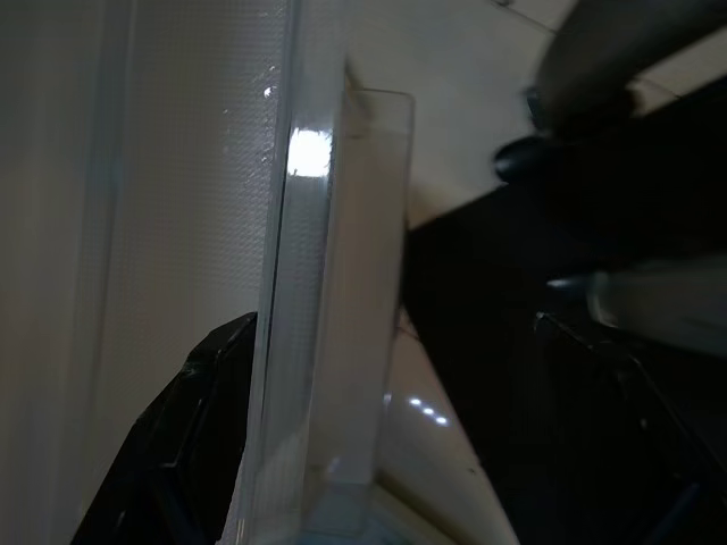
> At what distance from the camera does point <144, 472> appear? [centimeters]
6.7 cm, roughly.
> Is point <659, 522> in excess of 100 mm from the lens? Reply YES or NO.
NO
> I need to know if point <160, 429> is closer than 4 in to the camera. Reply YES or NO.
YES
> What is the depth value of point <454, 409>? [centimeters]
79.1 cm or so.
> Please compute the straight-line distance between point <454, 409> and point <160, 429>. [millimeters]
773 mm
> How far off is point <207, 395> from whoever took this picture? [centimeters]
Its depth is about 7.8 cm.
